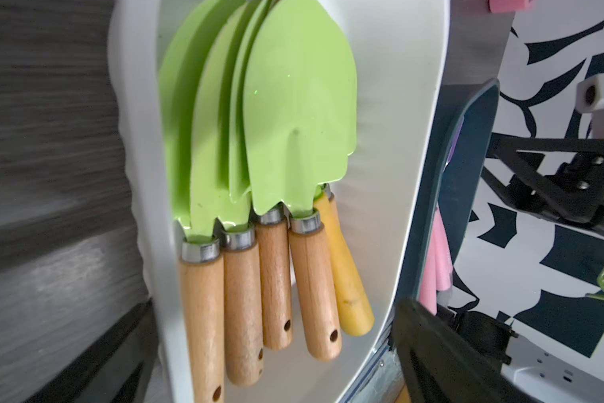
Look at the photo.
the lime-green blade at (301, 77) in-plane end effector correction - Right 13 mm and up 67 mm
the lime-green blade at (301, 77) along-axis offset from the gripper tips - 63 mm
